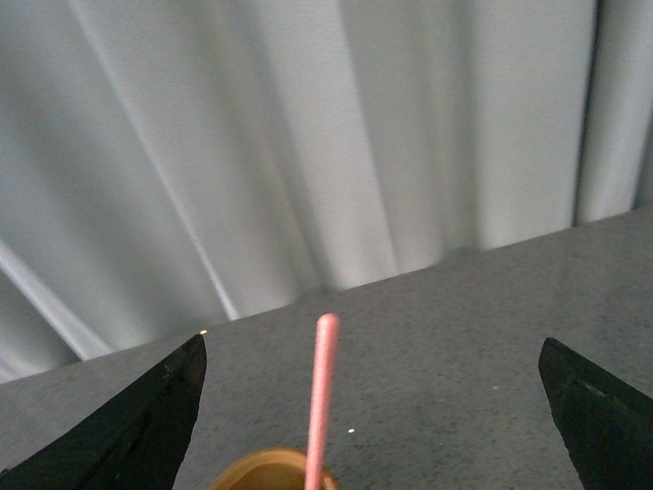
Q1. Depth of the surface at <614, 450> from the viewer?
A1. ~2.9 inches

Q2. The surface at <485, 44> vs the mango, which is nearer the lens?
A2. There isn't a mango in this view.

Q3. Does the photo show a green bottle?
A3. no

